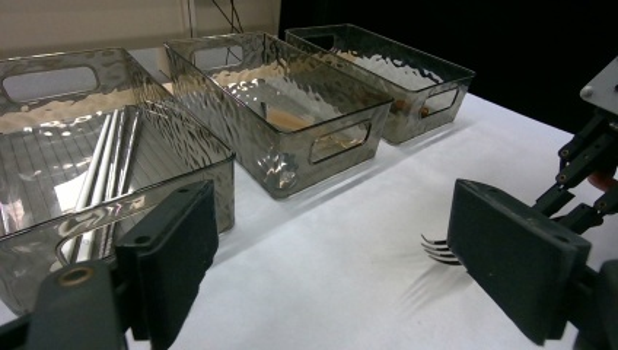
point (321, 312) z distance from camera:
22.5 cm
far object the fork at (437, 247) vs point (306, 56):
Point (306, 56)
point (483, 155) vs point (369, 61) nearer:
Point (483, 155)
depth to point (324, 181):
34.0 cm
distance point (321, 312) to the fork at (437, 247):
11.6 cm
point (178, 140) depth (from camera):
32.0 cm
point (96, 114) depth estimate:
38.8 cm
